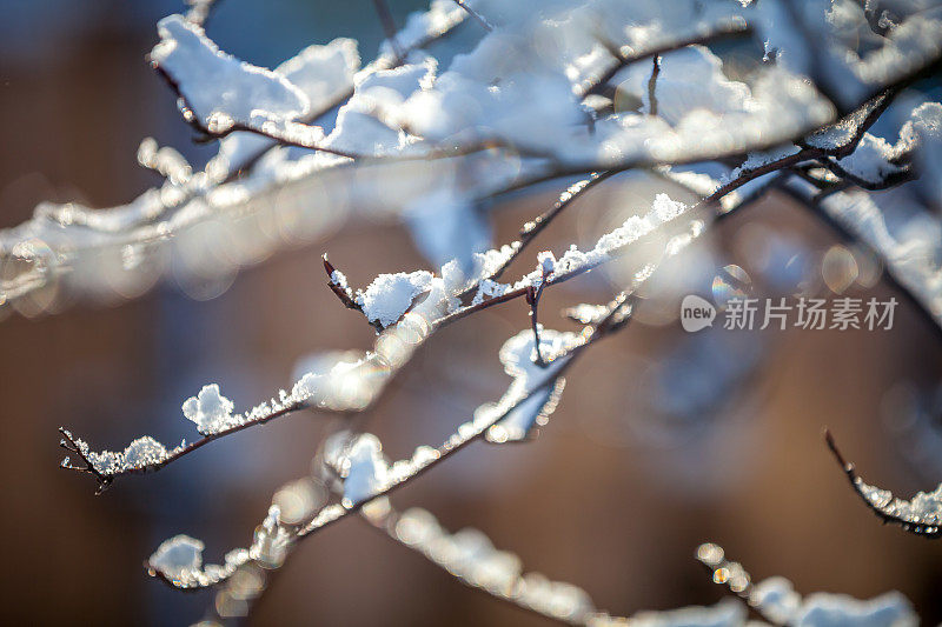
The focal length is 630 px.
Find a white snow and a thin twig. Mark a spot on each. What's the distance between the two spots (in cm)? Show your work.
White snow: at (221, 80), depth ≈ 22.0 cm
Thin twig: at (654, 85), depth ≈ 23.2 cm
Difference across the image ≈ 15.5 cm
Depth difference = 23.2 − 22.0 = 1.2 cm
Distance = √(difference across the image² + depth difference²) = √(15.5² + 1.2²) = 15.5 cm
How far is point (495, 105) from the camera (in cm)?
23.2
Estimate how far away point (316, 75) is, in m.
0.263
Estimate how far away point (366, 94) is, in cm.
22.4
